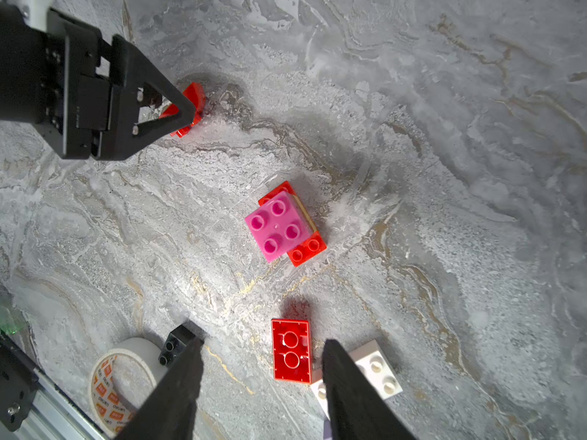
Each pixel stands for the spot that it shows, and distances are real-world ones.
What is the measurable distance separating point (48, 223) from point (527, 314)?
1.610 feet

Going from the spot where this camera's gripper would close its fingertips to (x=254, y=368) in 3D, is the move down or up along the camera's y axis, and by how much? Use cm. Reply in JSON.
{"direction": "down", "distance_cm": 8.5}

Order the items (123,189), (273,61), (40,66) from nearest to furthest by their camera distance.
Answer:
(40,66), (273,61), (123,189)

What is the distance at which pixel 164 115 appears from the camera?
0.205 metres

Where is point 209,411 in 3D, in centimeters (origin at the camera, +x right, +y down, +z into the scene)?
(-8.7, 18.2, 24.6)

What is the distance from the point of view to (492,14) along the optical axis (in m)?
0.208

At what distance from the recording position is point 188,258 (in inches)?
9.73

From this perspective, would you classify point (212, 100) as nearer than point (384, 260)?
No

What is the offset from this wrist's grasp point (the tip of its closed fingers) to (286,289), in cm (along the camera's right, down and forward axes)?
(0.3, 1.2, 13.7)

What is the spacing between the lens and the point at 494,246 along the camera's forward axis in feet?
0.686

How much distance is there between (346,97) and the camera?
22.3 centimetres

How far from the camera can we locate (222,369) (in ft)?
0.798

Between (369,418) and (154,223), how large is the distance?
0.845ft

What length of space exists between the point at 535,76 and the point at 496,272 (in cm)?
14.0

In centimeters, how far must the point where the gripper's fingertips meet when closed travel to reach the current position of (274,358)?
13.3

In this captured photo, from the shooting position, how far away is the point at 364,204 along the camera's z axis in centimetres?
22.2

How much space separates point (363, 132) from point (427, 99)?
0.177ft

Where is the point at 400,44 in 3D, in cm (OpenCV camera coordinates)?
(8.8, -13.8, 21.7)

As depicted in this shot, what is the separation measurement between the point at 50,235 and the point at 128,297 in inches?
5.41

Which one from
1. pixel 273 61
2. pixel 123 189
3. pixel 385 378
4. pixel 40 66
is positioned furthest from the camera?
pixel 123 189

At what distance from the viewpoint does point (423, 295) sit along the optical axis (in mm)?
216

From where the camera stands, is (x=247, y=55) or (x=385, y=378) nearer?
(x=385, y=378)

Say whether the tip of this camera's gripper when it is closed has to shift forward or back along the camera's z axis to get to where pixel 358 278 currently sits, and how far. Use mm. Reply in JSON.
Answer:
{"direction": "forward", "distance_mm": 128}

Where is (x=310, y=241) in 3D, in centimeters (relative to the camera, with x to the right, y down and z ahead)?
(1.2, 1.6, 20.6)

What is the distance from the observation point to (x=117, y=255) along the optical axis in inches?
10.27

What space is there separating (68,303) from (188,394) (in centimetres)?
31.3

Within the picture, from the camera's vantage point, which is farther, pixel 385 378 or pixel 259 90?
pixel 259 90
